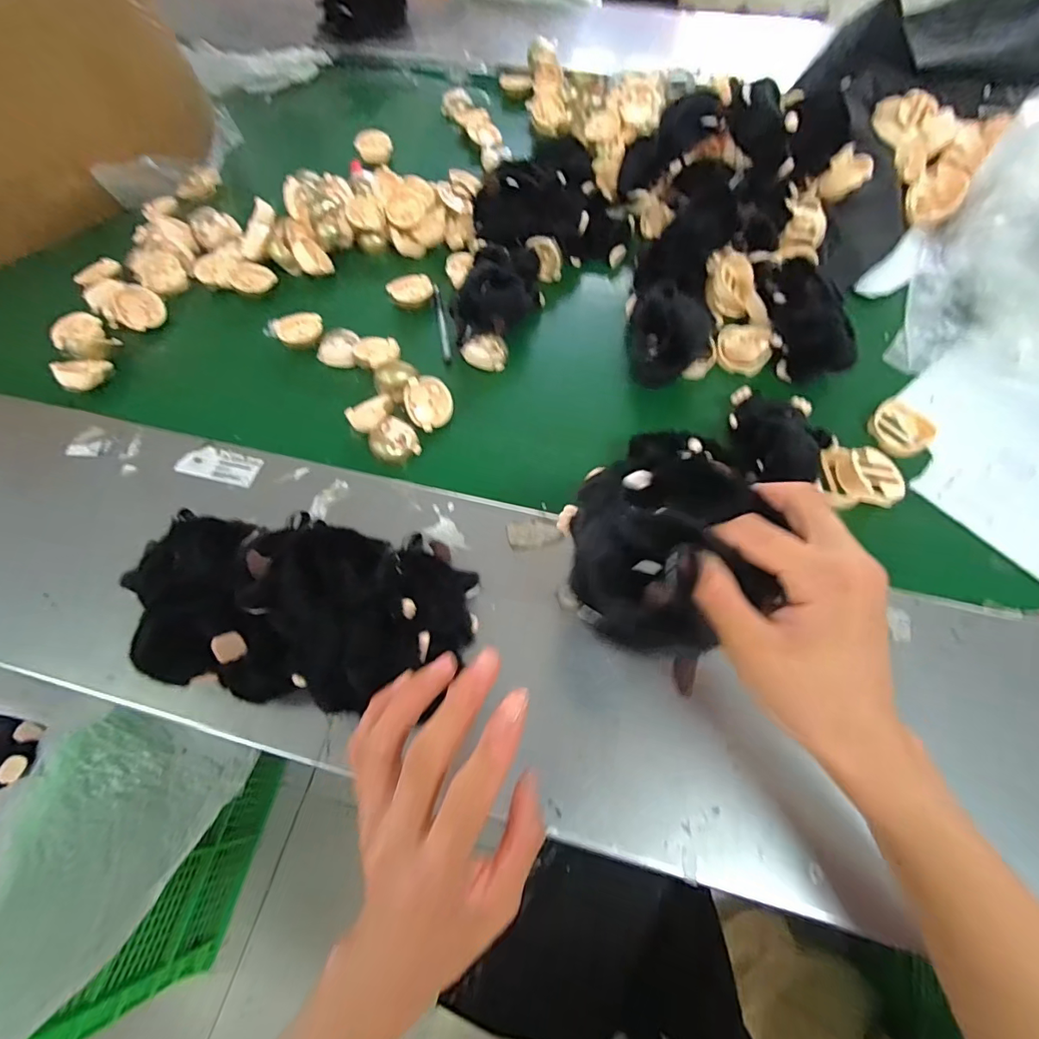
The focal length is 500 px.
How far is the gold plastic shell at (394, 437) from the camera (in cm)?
51.0
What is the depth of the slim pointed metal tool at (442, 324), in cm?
59.4
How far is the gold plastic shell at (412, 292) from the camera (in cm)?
60.8
